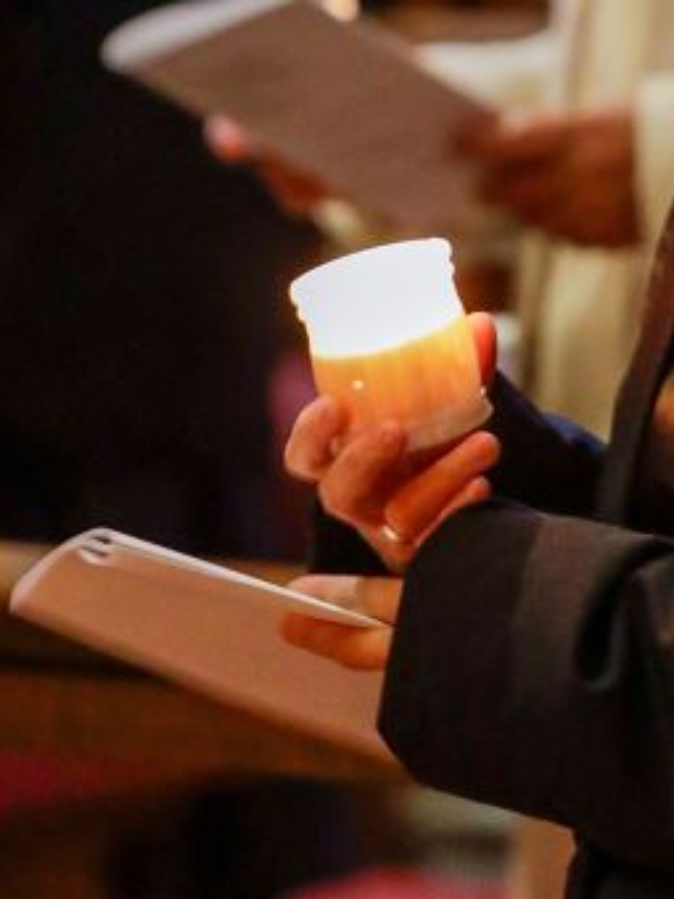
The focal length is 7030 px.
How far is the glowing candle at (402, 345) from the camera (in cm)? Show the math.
Edge pixels: (367, 248), (422, 453)
Real size ≈ 8.1 cm
Size in the image = √((422 - 367)² + (453 - 248)²) = 212 px
Depth = focal length × real size / size in the image = 7030 × 8.1 / 212 = 268.6 cm
